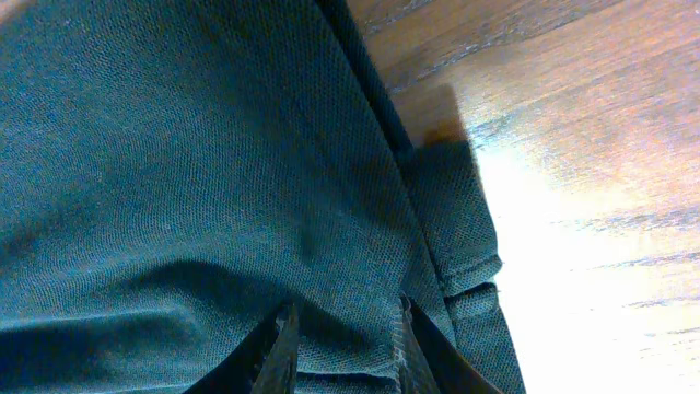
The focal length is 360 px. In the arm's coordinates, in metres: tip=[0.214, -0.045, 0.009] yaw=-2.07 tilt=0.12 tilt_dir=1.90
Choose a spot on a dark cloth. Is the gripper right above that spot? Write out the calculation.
Dark cloth: pixel (222, 189)
Where the gripper would land: (349, 294)
Gap right in the image ≈ -0.036 m
Gap up in the image ≈ 0.030 m
Image right, in the arm's axes = (cos(yaw), sin(yaw)) = (cos(-2.07), sin(-2.07)) = (-0.479, -0.878)
Image up, in the arm's axes = (-sin(yaw), cos(yaw)) = (0.878, -0.479)
Move = gap right × image right + gap up × image up = -0.036 × (-0.479, -0.878) + 0.030 × (0.878, -0.479) = (0.044, 0.017) m
Target = tip + move = (0.214, -0.045) + (0.044, 0.017) = (0.258, -0.028) m
Length of the move = √(0.044² + 0.017²) = 0.047 m
Lined up (within 0.02 m)? 0.047 ≥ 0.02, so no
